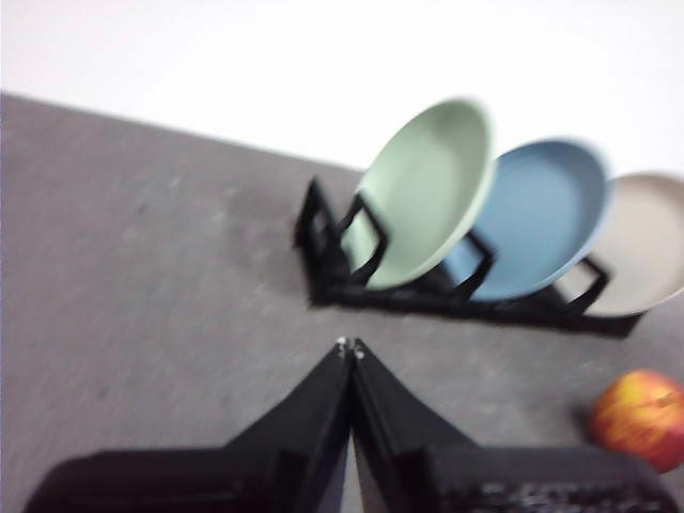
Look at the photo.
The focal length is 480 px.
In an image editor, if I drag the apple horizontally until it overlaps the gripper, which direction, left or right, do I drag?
Left
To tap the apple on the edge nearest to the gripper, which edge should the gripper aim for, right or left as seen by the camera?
Left
